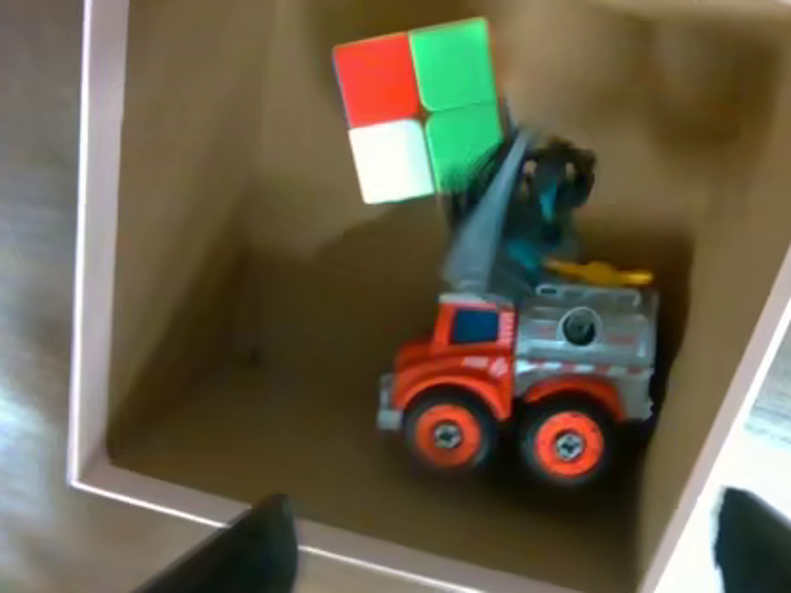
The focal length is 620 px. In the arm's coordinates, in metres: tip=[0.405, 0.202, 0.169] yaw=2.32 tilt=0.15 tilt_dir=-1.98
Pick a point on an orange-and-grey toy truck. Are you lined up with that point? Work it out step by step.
Orange-and-grey toy truck: at (530, 367)
Spot straight below the gripper: (514, 290)
Error right in the image ~ 0.007 m
Error up in the image ~ -0.027 m
Image right, in the arm's axes = (cos(yaw), sin(yaw)) = (cos(2.32), sin(2.32)) = (-0.681, 0.732)
Image up, in the arm's axes = (-sin(yaw), cos(yaw)) = (-0.732, -0.681)
Move = error right * image right + error up * image up = 0.007 * (-0.681, 0.732) + (-0.027) * (-0.732, -0.681) = (0.015, 0.024) m
New position = tip + move = (0.405, 0.202) + (0.015, 0.024) = (0.420, 0.226) m
Length of the move = sqrt(0.015**2 + 0.024**2) = 0.028 m
Lined up (within 0.02 m)? 0.028 >= 0.02, so no
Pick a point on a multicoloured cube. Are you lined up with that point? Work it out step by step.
Multicoloured cube: at (416, 75)
Spot straight below the gripper: (514, 290)
Error right in the image ~ -0.032 m
Error up in the image ~ 0.072 m
Image right, in the arm's axes = (cos(yaw), sin(yaw)) = (cos(2.32), sin(2.32)) = (-0.681, 0.732)
Image up, in the arm's axes = (-sin(yaw), cos(yaw)) = (-0.732, -0.681)
Move = error right * image right + error up * image up = -0.032 * (-0.681, 0.732) + 0.072 * (-0.732, -0.681) = (-0.031, -0.072) m
New position = tip + move = (0.405, 0.202) + (-0.031, -0.072) = (0.374, 0.130) m
Length of the move = sqrt((-0.031)**2 + (-0.072)**2) = 0.078 m
Lined up (within 0.02 m)? 0.078 >= 0.02, so no
